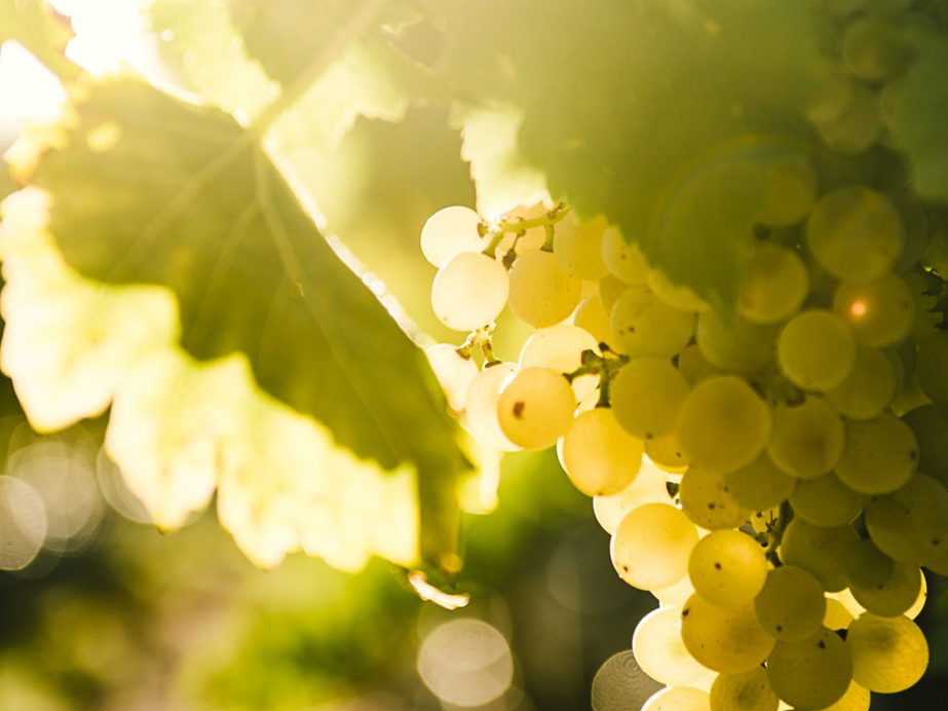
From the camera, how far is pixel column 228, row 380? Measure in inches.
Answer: Pixel column 228, row 380 sits about 13.7 inches away.
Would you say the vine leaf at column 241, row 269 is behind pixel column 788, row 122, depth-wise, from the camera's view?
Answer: yes
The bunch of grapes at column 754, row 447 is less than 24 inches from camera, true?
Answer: yes
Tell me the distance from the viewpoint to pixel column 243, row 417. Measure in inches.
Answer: It's about 13.8 inches away.
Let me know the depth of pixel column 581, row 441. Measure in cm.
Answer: Pixel column 581, row 441 sits about 33.2 centimeters away.
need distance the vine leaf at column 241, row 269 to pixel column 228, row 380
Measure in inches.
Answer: Roughly 0.9 inches in a straight line.
